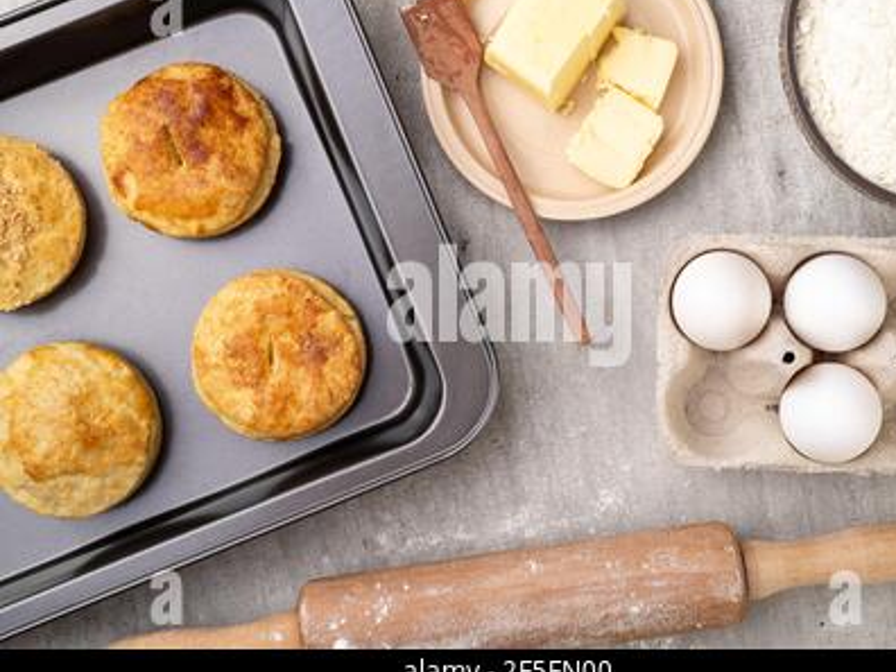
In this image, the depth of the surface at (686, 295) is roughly 719 millimetres.
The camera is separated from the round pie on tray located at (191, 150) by 738 millimetres.
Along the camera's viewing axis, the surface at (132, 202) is 743 millimetres out.
